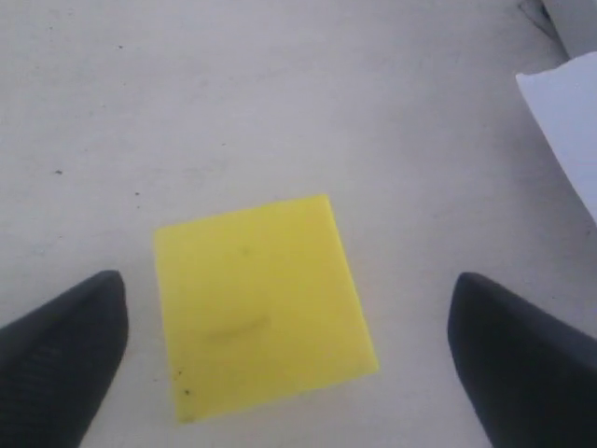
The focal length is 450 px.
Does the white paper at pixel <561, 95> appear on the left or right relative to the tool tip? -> Right
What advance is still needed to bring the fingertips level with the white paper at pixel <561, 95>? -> 0.119 m
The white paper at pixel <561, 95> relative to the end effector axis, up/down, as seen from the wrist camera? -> Up by 0.041 m
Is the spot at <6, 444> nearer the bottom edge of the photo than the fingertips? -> Yes
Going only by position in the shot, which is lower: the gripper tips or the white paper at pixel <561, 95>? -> The gripper tips
